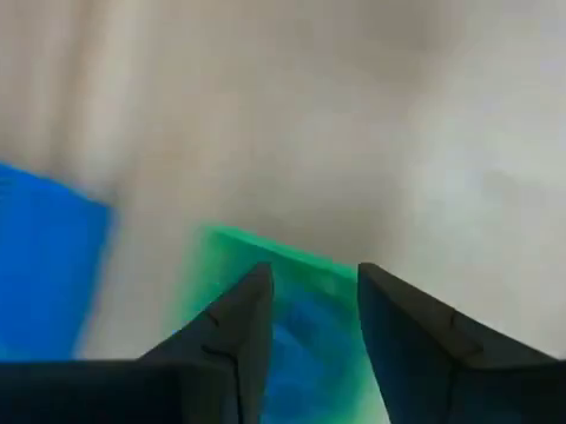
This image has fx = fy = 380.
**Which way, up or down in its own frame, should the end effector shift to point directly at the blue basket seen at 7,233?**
Down.

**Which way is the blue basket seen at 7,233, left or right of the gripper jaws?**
Left.

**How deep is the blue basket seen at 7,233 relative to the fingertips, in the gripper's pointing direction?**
168 millimeters.

